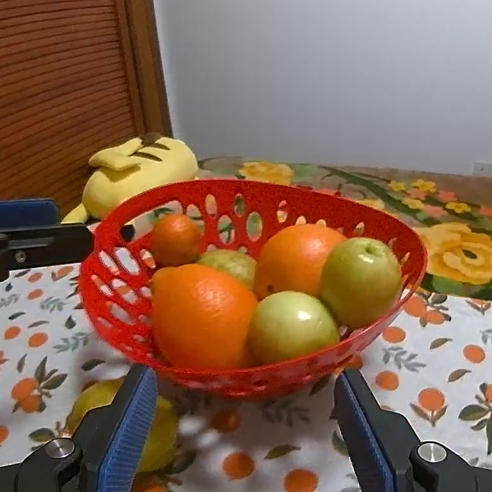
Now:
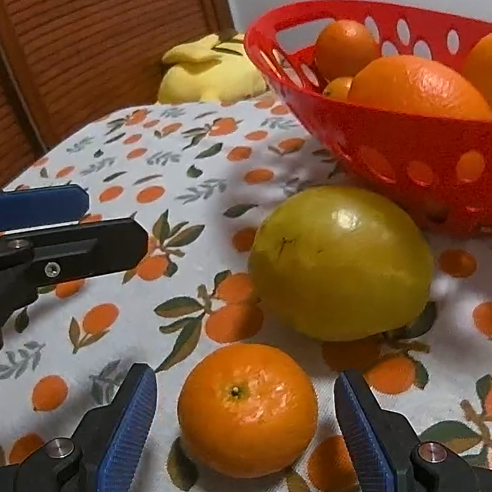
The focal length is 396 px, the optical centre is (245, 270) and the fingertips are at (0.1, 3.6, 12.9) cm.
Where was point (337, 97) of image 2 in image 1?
[157, 287]
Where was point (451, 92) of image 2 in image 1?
[221, 303]
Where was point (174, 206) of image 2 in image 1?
[51, 353]
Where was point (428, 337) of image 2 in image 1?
[182, 475]
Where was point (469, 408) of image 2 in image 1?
out of view
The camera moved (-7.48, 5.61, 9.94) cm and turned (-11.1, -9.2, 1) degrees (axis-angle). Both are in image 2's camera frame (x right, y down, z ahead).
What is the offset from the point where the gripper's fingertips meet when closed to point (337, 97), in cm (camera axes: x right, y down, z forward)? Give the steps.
Match in image 1: (157, 287)
Lens distortion: too large to triangulate
Estimated depth ≈ 21.3 cm
Right of the camera ≈ 5.4 cm
Down from the camera ≈ -10.2 cm
Offset = (right, down, depth) - fingertips = (5.4, -10.2, 21.3) - (0.1, 3.6, 12.9) = (5.3, -13.8, 8.4) cm
Between the fingers? no
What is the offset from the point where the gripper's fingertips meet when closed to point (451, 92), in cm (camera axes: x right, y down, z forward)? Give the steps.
Match in image 1: (221, 303)
Lens distortion: too large to triangulate
Estimated depth ≈ 15.1 cm
Right of the camera ≈ 9.5 cm
Down from the camera ≈ -8.2 cm
Offset = (right, down, depth) - fingertips = (9.5, -8.2, 15.1) - (0.1, 3.6, 12.9) = (9.4, -11.8, 2.2) cm
Between the fingers? no
